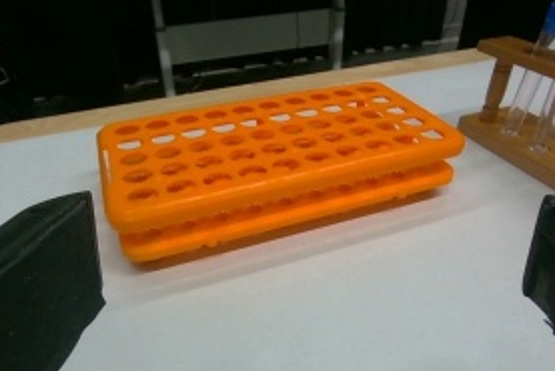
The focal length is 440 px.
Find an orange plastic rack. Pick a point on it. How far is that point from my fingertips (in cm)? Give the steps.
Where the fingertips would meet: at (307, 222), depth ≈ 11.4 cm
Orange plastic rack: at (227, 171), depth ≈ 27.4 cm
Forward = object depth - fingertip depth = 27.4 - 11.4 = 16.0 cm
Right of the fingertips ≈ -3.7 cm
Down from the fingertips ≈ -2.1 cm
Distance = √(forward² + right² + down²) = √(16.0² + (-3.7)² + (-2.1)²) = 16.6 cm
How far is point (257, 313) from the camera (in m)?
0.241
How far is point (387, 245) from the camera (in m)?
0.284
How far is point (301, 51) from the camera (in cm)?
239.2
